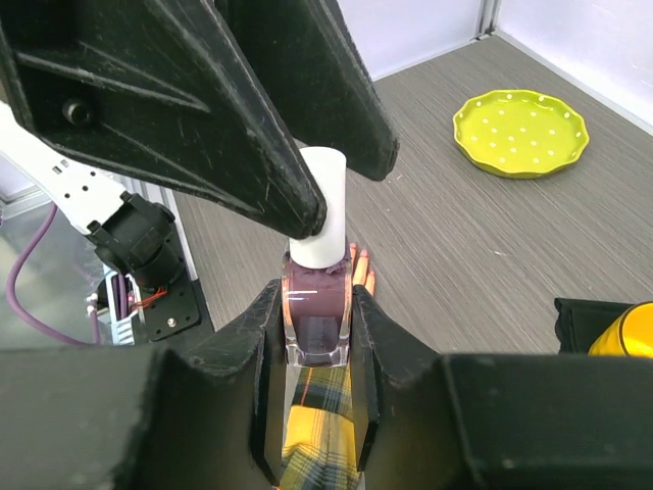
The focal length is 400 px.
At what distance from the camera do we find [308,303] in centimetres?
10.8

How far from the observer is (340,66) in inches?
4.50

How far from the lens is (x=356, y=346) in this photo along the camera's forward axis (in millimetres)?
108

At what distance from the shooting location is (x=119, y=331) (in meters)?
0.526

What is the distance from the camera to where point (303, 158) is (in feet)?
0.316

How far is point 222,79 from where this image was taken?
0.084 m

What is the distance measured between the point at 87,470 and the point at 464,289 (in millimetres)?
506

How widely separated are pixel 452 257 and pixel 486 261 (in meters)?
0.042

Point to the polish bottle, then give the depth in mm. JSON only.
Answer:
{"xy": [317, 327], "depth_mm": 111}

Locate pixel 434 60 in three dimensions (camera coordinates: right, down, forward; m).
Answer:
(0.208, -0.360, 0.778)

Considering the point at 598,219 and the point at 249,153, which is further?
the point at 598,219

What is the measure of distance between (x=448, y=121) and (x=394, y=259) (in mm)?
289

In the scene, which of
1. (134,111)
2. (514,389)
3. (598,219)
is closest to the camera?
(514,389)

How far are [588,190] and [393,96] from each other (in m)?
0.359

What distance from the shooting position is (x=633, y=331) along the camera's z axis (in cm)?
40.0

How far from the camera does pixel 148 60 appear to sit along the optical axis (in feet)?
0.300

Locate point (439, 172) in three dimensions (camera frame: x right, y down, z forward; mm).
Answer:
(170, -111, 612)

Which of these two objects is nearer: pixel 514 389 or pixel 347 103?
pixel 514 389
